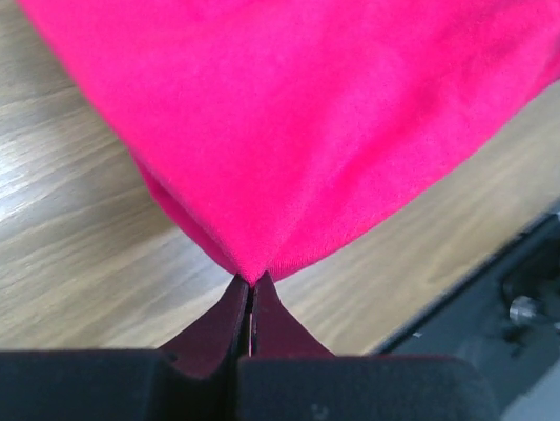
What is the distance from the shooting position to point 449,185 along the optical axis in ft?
1.083

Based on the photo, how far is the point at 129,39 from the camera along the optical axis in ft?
0.616

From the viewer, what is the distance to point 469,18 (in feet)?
0.738

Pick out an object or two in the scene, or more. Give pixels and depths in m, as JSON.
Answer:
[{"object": "shirt", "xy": [299, 97], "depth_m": 0.205}]

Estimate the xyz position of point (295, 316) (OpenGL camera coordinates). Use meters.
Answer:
(0.010, -0.069, -0.266)

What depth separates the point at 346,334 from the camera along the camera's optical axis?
0.933ft

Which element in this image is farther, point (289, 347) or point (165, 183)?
point (165, 183)

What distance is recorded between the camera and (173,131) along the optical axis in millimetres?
183

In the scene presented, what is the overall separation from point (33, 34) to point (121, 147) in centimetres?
6.6

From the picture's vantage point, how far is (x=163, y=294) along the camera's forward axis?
227 millimetres

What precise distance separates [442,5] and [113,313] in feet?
0.804

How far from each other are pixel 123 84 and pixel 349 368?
0.179 metres

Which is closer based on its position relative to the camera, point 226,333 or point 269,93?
point 226,333

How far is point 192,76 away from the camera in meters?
0.193

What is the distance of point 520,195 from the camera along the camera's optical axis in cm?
37.2

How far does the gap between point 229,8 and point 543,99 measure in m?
0.321

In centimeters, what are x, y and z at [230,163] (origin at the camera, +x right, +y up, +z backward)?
(-2.2, 2.0, -18.2)
